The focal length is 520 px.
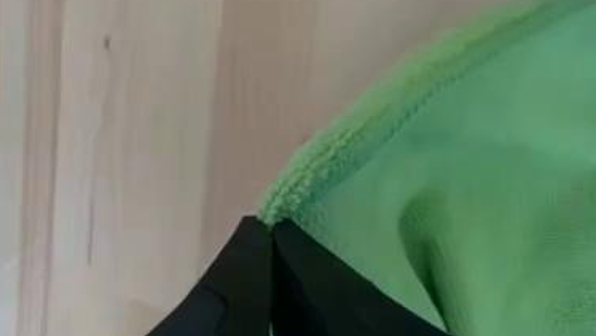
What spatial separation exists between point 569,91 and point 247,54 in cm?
13.4

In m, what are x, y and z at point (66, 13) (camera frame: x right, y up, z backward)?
(-0.128, 0.085, -0.269)

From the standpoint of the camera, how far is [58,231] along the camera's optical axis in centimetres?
29.0

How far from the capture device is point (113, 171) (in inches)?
10.85

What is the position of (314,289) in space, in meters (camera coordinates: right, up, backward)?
(0.002, -0.017, -0.074)

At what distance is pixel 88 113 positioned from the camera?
27.5 centimetres

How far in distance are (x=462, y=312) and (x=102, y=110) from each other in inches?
7.94

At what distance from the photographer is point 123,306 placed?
286 millimetres

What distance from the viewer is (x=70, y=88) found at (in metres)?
0.275

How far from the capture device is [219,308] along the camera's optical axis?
67 millimetres

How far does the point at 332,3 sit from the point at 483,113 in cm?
8.4

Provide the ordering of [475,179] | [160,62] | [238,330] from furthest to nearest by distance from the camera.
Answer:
[160,62]
[475,179]
[238,330]

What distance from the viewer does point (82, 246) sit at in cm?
28.7

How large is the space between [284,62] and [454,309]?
0.427 feet

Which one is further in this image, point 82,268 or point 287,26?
point 82,268

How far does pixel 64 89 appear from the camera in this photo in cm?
27.6

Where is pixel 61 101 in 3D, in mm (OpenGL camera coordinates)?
(-134, 38, -278)

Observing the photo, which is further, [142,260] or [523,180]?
[142,260]

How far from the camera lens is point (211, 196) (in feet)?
0.863

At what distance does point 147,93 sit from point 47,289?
13.9cm

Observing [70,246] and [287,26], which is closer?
[287,26]

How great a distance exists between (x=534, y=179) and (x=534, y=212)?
1.4cm

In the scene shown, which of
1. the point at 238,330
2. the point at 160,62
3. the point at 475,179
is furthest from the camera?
the point at 160,62
